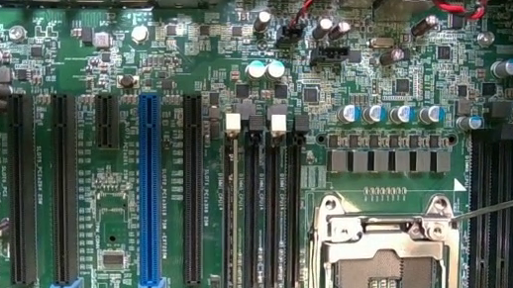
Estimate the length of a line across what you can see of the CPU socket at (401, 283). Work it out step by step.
Physical size ~ 7.2 cm
Endpoints: (319, 285), (458, 283)
Apparent size = sqrt((458 - 319)**2 + (285 - 283)**2) = 139 px
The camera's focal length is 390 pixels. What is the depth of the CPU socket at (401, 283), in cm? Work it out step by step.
Distance from the camera = focal length * physical size / apparent size = 390 * 7.2 / 139 = 20.2 cm
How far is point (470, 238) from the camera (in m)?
0.196
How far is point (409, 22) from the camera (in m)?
0.192
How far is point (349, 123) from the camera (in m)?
0.190
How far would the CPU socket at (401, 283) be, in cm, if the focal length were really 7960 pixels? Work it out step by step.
Distance from the camera = focal length * physical size / apparent size = 7960 * 7.2 / 139 = 412.3 cm
